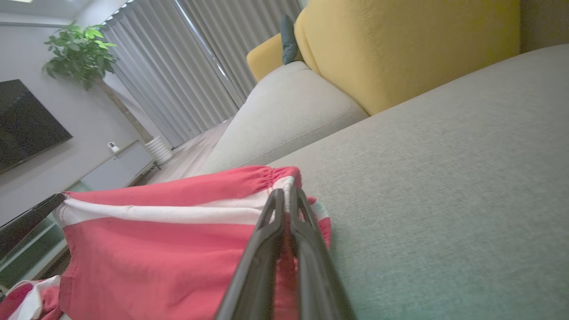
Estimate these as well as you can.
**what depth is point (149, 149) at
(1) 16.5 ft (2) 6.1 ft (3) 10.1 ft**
3

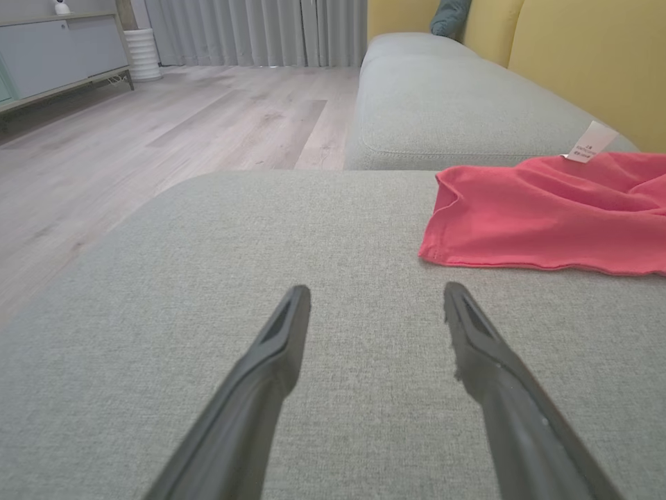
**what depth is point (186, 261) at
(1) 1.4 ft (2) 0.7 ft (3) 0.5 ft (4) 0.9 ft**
4

